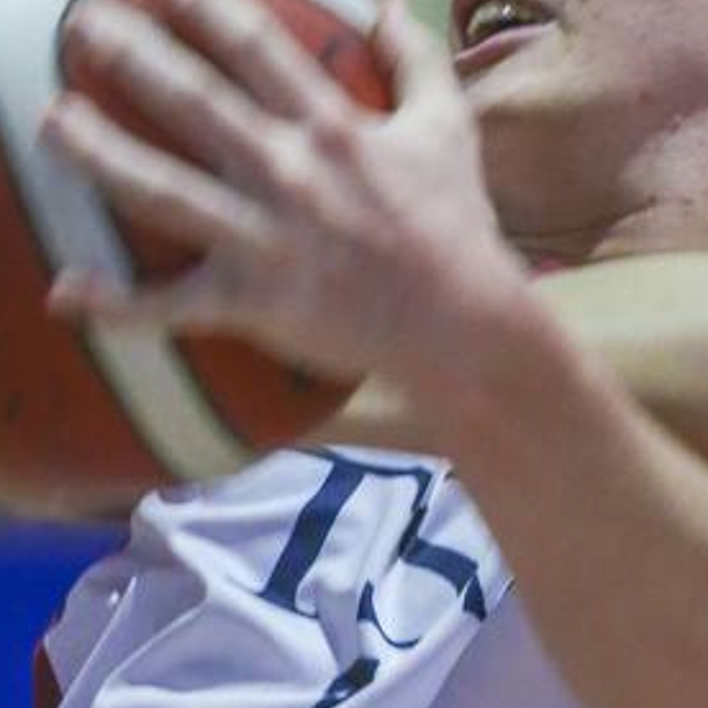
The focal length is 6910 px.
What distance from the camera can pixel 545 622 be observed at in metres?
3.45

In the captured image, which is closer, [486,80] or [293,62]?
[293,62]

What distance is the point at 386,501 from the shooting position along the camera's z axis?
15.1 ft

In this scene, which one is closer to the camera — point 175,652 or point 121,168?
point 121,168

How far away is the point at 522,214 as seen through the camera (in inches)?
185

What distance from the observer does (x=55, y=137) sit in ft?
10.4

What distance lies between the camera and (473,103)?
4.54 meters

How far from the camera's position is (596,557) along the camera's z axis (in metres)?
3.39

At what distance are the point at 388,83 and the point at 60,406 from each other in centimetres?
23

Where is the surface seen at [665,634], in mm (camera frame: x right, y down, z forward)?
(154, 139, 3425)

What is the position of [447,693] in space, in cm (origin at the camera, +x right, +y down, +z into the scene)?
(6, 21, 427)

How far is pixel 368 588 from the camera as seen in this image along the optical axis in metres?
4.46

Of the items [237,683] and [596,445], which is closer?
[596,445]

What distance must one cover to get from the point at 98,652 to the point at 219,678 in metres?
0.22

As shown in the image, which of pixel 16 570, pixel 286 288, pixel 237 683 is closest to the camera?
pixel 286 288

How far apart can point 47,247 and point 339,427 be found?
2.22ft

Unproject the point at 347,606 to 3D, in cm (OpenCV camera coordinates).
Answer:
(0, 16, 444)

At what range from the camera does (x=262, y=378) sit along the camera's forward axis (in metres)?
3.45

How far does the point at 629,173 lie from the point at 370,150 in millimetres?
1590

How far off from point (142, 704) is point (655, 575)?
106cm

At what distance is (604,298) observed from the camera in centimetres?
419

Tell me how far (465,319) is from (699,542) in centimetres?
32

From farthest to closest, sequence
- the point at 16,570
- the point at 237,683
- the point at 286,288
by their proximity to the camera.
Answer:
1. the point at 16,570
2. the point at 237,683
3. the point at 286,288
